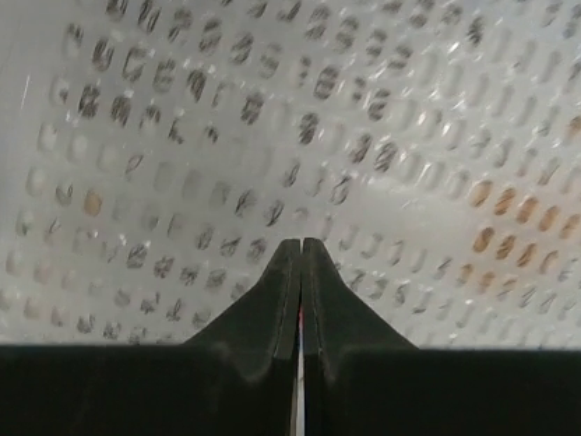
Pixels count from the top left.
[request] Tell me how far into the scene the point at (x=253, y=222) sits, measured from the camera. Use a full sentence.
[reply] Measured from the camera, the point at (x=253, y=222) is 0.196 m away.
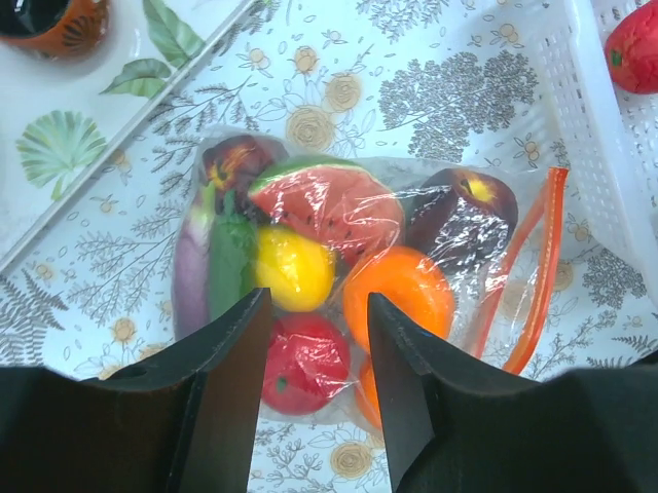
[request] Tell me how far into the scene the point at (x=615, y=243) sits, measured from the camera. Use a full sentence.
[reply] Measured from the camera, the point at (x=615, y=243) is 0.280 m away.
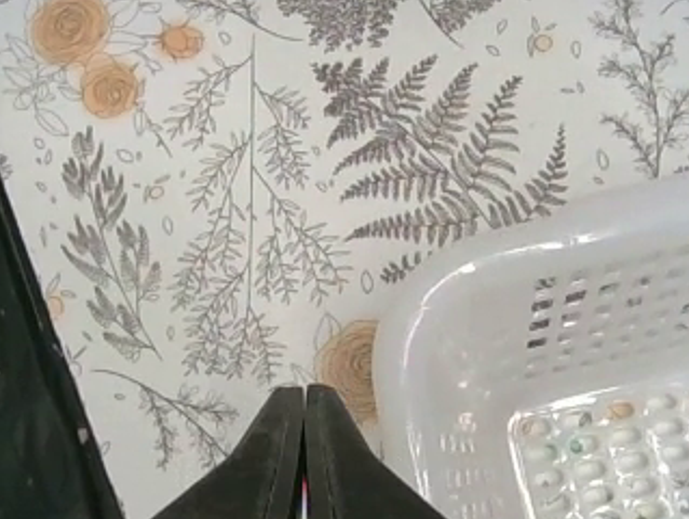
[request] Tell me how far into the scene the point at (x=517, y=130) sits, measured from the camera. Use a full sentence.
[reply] Measured from the camera, the point at (x=517, y=130) is 0.361 m away.
